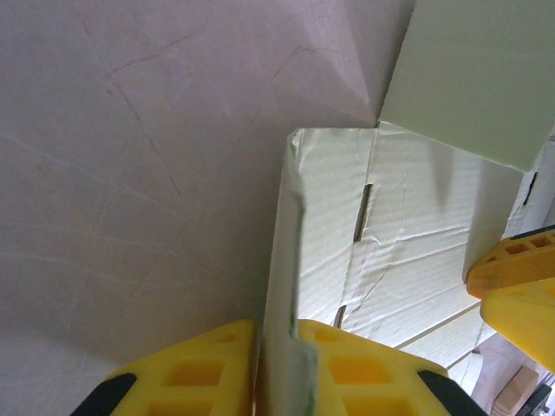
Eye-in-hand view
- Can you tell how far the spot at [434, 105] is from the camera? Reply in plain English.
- The camera is 9.1 centimeters from the spot at [434, 105].
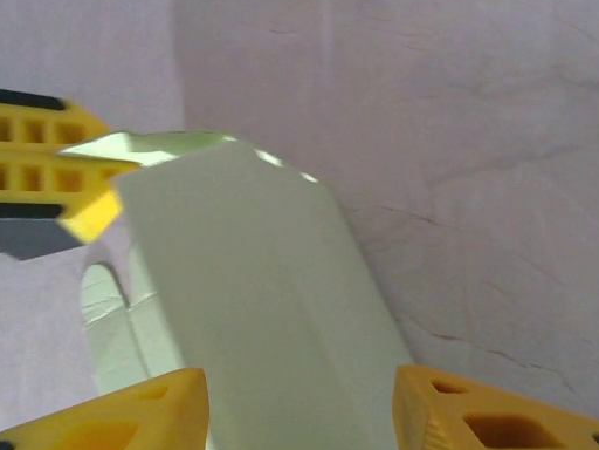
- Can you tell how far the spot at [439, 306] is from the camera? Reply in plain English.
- The camera is 21.3 centimeters from the spot at [439, 306].
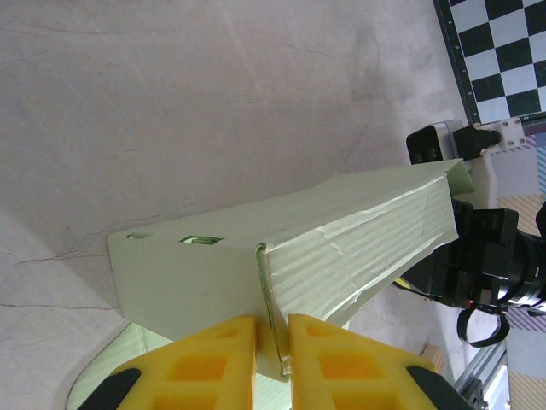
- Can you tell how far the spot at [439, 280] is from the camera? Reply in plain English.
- The camera is 21.1 centimeters from the spot at [439, 280].
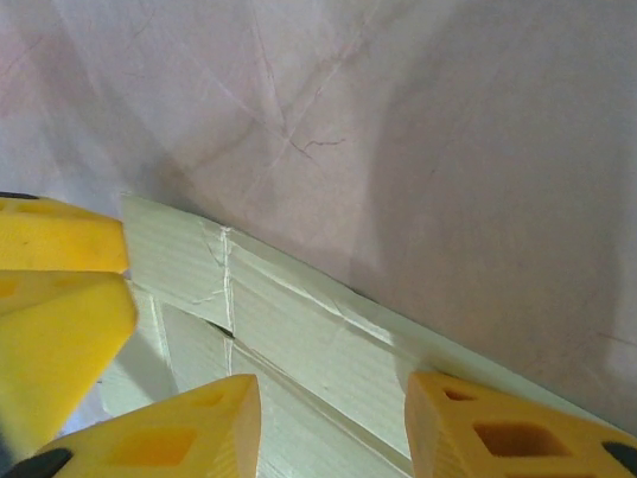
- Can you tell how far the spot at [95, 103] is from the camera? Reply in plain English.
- The camera is 15.4 centimeters from the spot at [95, 103].
